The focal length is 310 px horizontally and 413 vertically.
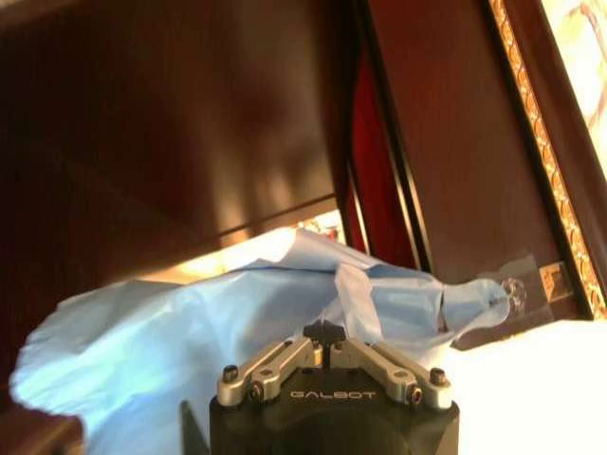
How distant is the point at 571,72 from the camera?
301mm

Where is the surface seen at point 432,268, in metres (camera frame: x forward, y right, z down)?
(0.313, 0.126, 0.029)

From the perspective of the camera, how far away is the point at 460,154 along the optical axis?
0.331 meters

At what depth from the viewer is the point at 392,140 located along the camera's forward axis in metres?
0.361

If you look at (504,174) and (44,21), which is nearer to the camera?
(504,174)

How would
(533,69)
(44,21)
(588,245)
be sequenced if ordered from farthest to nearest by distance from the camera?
1. (44,21)
2. (533,69)
3. (588,245)

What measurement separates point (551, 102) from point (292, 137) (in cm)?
56.0

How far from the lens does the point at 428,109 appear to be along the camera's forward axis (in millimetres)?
342

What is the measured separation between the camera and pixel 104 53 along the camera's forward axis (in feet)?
1.403

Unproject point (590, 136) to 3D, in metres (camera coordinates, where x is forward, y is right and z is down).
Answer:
(0.292, 0.268, -0.067)

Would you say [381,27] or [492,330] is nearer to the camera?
[492,330]

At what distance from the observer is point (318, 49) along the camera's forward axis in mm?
557

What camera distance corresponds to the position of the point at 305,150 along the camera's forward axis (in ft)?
2.853

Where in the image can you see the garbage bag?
(238, 314)

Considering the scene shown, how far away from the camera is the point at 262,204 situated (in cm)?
111.2

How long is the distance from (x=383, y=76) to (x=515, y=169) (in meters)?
0.160

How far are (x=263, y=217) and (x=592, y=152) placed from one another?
1046 millimetres

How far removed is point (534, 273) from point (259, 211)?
3.133 feet
